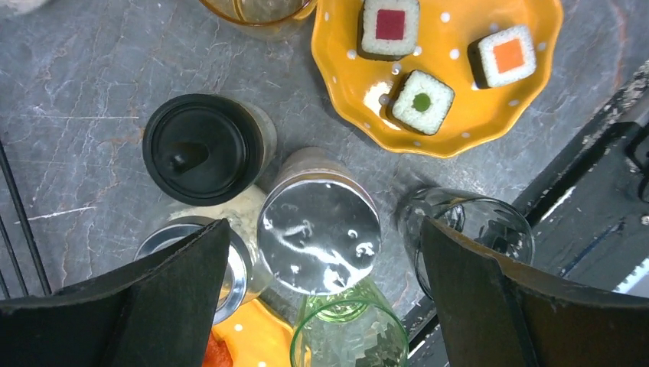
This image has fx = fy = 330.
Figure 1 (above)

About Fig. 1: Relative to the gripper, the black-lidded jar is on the left.
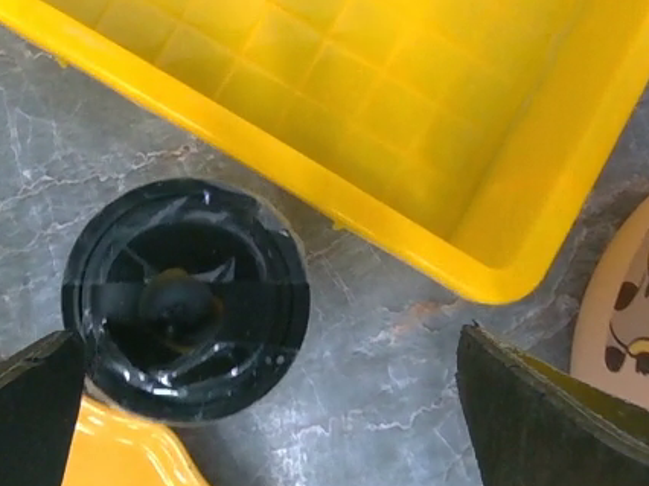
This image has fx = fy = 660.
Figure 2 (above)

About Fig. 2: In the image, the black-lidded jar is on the left.
